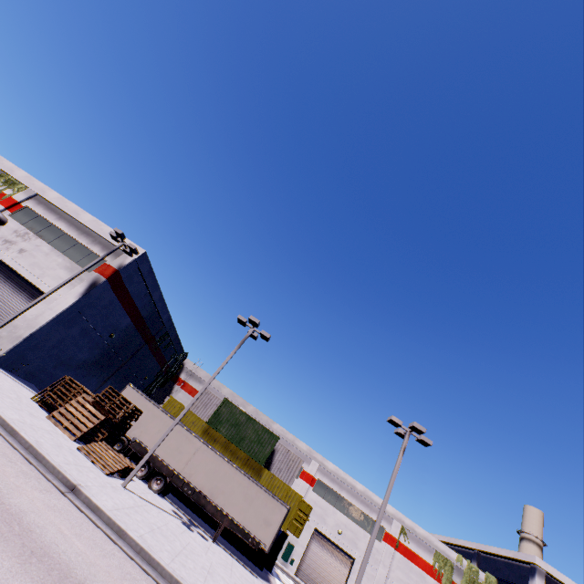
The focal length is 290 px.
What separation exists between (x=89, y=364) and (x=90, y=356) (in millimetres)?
952

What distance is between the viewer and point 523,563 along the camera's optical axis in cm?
3516

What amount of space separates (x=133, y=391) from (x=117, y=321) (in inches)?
232

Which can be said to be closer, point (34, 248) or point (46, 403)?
point (46, 403)

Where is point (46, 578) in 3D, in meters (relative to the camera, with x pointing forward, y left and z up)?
(5.27, 4.44, -5.16)

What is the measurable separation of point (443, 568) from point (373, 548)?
25.7 feet

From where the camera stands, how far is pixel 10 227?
2200 cm

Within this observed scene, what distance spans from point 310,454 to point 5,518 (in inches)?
1370

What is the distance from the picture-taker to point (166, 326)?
3100 centimetres

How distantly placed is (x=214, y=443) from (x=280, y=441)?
42.5 ft

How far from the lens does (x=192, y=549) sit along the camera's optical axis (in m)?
12.1

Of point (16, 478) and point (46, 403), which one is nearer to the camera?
point (16, 478)

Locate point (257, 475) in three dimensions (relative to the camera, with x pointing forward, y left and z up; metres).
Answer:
(25.08, 2.94, -15.79)

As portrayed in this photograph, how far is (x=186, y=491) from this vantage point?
17625 millimetres

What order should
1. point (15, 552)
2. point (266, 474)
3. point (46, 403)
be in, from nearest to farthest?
point (15, 552)
point (46, 403)
point (266, 474)

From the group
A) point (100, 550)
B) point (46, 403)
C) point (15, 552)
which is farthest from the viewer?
point (46, 403)

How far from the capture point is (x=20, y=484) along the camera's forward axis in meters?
7.58

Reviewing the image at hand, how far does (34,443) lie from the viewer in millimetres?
9867

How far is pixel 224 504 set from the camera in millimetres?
19953

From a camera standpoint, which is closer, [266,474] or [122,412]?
[122,412]

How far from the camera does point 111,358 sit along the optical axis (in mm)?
26188

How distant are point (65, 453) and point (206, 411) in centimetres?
1889

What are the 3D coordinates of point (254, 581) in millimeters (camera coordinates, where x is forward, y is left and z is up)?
(14977, 1942, -14860)
